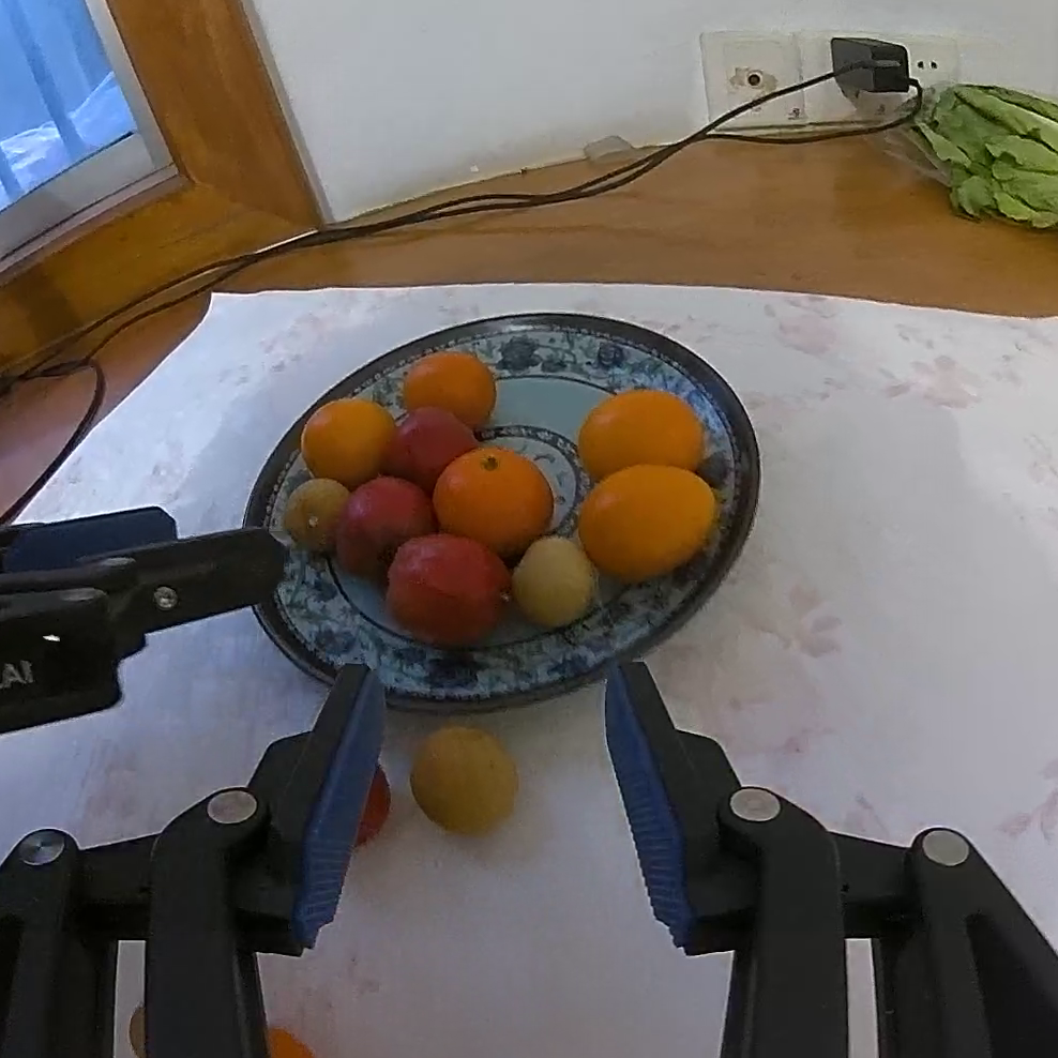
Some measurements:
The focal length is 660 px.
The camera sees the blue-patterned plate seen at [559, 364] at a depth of 26.3 cm.
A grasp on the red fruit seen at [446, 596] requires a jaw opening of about 3.2 cm.
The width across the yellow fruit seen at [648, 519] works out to 3.9 cm.
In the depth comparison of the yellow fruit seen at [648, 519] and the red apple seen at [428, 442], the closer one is the yellow fruit.
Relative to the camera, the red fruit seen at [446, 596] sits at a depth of 17.2 cm.
